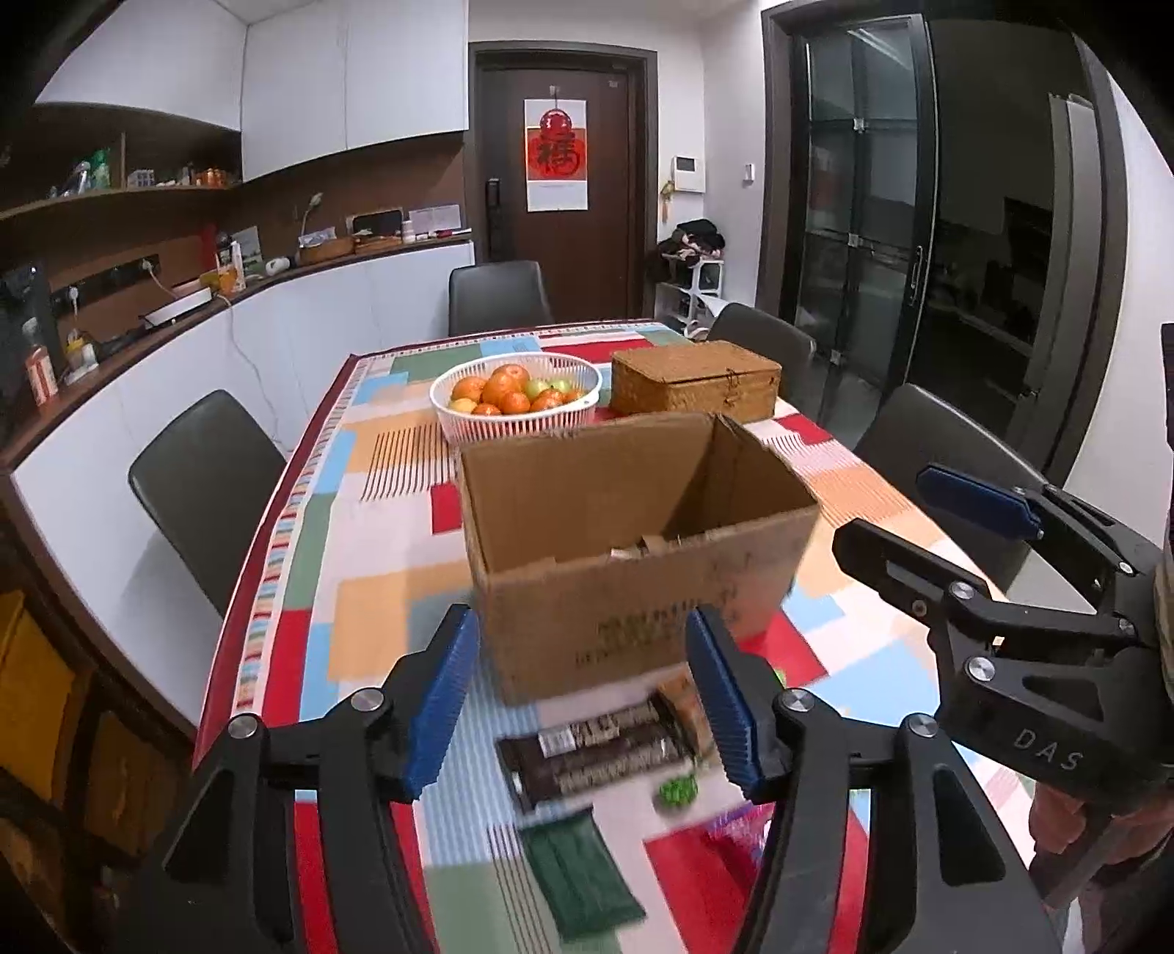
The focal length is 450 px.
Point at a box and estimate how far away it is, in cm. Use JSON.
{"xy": [596, 534], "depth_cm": 42.2}
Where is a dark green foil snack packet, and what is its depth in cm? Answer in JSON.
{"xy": [572, 866], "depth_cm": 20.9}
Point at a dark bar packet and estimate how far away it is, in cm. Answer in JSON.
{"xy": [588, 753], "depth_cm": 27.2}
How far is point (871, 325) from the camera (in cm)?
134.7
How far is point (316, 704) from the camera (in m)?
0.301
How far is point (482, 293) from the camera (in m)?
1.547
